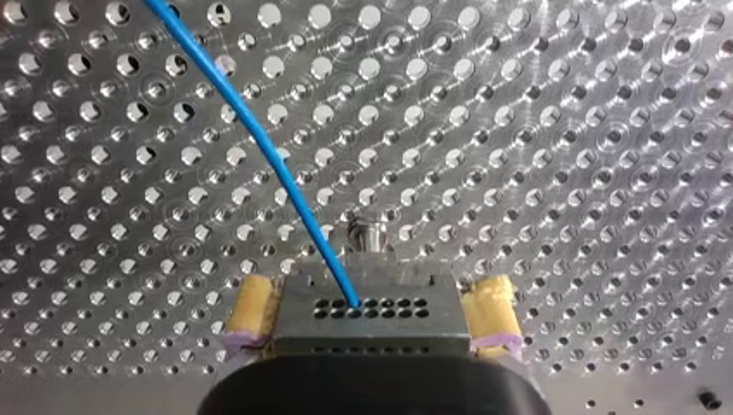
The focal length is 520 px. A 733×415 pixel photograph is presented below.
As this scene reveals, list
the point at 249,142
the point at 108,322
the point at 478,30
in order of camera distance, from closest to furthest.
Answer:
the point at 478,30 < the point at 249,142 < the point at 108,322

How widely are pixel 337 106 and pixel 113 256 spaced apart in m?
0.136

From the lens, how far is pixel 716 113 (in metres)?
0.231

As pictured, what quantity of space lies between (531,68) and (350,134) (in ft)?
0.268

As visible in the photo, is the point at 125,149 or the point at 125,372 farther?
the point at 125,372

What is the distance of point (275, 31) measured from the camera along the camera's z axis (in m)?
0.209

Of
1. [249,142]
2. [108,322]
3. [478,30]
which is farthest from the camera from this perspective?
[108,322]

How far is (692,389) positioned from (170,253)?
310 mm

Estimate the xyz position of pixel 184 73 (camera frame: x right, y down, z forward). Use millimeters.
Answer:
(-77, -62, 217)

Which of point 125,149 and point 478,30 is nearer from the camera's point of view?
point 478,30

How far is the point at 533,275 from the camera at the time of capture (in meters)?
0.271

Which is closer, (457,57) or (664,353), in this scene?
(457,57)

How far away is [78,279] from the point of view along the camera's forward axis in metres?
0.266

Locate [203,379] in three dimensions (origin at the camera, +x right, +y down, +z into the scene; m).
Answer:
(-0.095, 0.090, 0.300)

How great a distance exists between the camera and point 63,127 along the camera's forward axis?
227mm

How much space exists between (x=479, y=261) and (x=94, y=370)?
223 mm

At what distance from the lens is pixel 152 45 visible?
211 millimetres

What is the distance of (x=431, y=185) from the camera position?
0.803 feet

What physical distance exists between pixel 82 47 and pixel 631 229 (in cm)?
26.1

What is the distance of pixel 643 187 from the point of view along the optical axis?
0.813 ft

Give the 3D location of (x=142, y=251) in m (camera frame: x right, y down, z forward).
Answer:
(-0.112, 0.015, 0.259)

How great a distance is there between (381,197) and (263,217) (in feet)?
0.188

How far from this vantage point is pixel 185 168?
0.778ft
